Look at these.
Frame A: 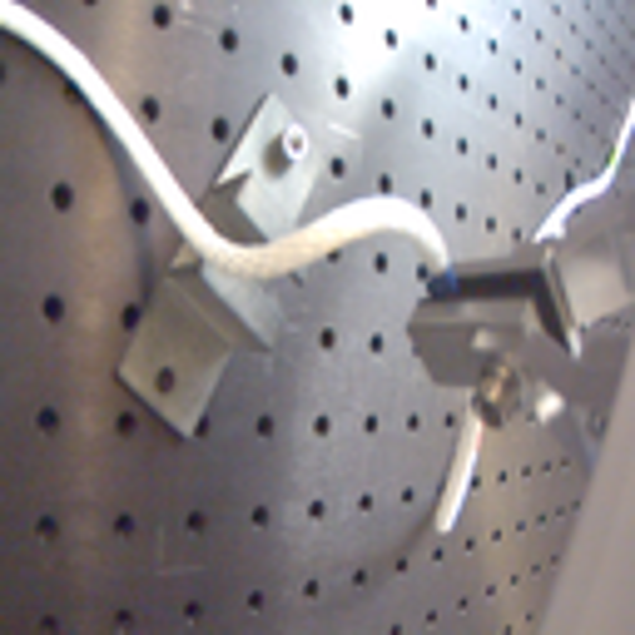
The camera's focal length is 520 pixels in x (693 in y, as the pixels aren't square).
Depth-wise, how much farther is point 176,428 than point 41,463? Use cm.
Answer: 2.2 centimetres.
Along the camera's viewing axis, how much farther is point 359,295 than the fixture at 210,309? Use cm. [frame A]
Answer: 5.0 centimetres.
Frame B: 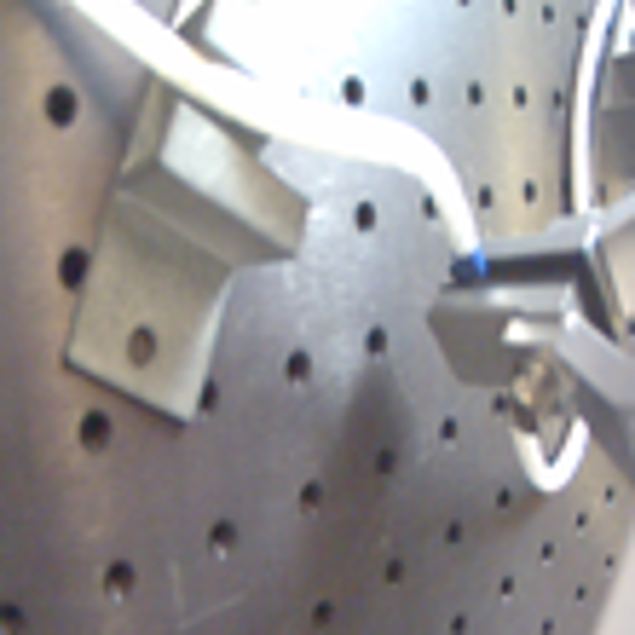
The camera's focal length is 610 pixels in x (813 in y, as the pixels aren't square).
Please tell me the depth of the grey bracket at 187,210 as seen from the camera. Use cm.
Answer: 10.6 centimetres.
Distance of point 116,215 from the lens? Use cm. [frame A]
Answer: 14.3 centimetres.
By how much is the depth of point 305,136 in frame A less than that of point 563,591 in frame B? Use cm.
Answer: 3.9 centimetres.
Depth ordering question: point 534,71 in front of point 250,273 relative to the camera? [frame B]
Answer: No.
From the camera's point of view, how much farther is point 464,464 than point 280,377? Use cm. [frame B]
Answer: 3.7 centimetres.
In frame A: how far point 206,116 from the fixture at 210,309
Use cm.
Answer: 4.8 centimetres.
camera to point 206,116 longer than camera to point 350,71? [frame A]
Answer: No.
